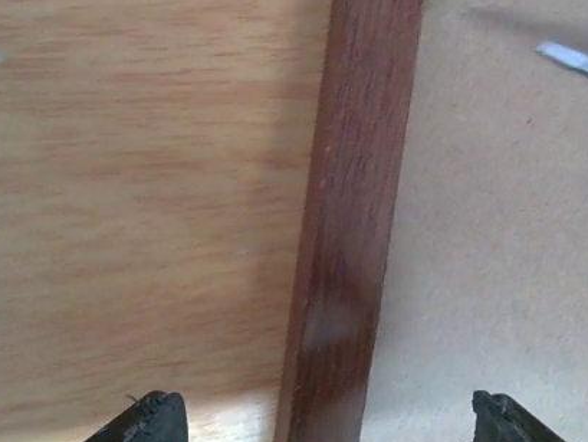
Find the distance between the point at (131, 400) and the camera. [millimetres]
120
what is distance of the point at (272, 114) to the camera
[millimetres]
118
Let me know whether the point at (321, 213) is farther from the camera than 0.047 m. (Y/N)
Y
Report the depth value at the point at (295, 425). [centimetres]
11.2
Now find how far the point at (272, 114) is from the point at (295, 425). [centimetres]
6.3
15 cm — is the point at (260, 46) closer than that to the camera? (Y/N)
Y
